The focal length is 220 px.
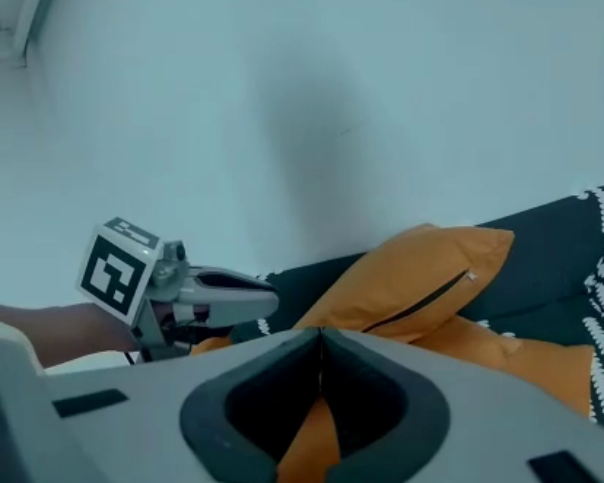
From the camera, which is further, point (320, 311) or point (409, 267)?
point (320, 311)

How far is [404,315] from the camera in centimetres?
29.6

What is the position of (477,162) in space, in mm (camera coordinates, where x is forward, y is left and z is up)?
(445, -448, 194)

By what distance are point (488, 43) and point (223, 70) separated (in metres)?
0.704

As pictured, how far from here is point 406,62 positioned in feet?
1.262

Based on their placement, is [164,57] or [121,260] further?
[164,57]

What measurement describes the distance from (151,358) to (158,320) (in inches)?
2.24

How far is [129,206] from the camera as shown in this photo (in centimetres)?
97.6

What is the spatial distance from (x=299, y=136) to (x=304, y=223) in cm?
27.1

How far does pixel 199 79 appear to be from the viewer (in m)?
0.557

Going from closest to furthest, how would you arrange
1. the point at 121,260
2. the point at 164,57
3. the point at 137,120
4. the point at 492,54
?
1. the point at 121,260
2. the point at 492,54
3. the point at 164,57
4. the point at 137,120

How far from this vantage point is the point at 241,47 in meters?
0.476

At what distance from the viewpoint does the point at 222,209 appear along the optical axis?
784mm

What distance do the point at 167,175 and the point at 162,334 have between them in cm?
81.3

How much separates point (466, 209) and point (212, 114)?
0.808m

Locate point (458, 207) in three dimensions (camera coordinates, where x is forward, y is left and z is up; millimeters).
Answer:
(521, -431, 86)

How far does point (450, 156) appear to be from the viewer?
465 millimetres

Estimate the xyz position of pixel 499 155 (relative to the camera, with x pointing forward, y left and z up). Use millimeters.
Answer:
(414, -502, 210)

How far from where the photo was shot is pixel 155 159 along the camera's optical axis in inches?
30.33

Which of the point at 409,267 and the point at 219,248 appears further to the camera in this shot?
the point at 219,248

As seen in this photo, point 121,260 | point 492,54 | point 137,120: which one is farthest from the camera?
point 137,120

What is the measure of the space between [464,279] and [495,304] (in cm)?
46.3

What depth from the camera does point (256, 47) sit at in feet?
1.531
